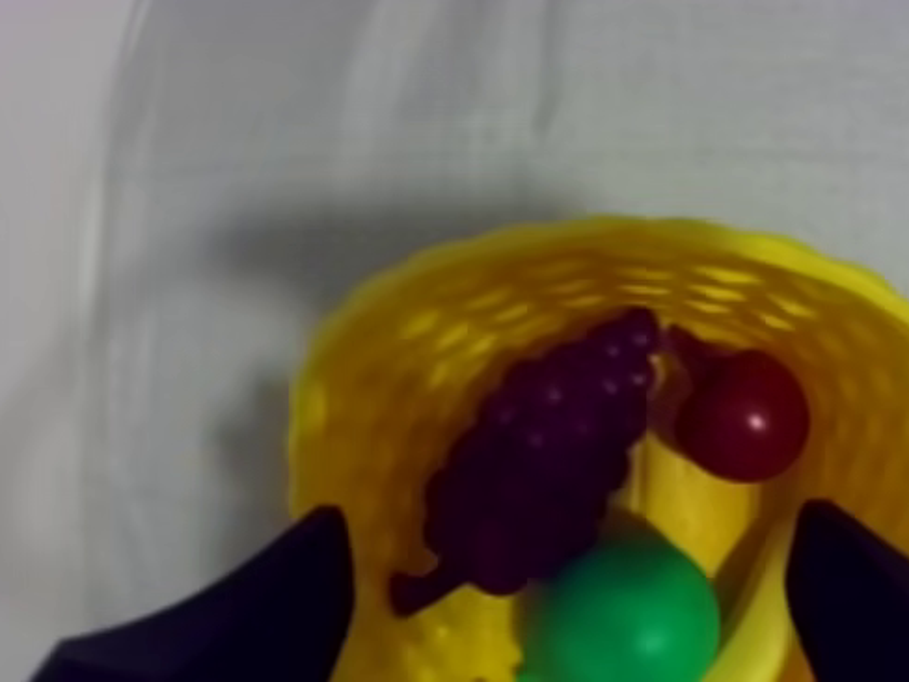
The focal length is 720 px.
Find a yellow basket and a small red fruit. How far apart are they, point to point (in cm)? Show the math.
Yellow basket: pixel (488, 289), depth ~ 22.0 cm
Small red fruit: pixel (742, 414), depth ~ 25.0 cm
Gap in the image plane ~ 9.6 cm
Depth gap = 25.0 - 22.0 = 3.0 cm
Straight-line distance = sqrt(gap in the image plane**2 + depth gap**2) = sqrt(9.6**2 + 3.0**2) = 10.1 cm
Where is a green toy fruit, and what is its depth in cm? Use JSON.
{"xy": [621, 612], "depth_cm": 23.6}
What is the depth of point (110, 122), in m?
0.350
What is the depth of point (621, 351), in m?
0.254
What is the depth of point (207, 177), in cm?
34.0
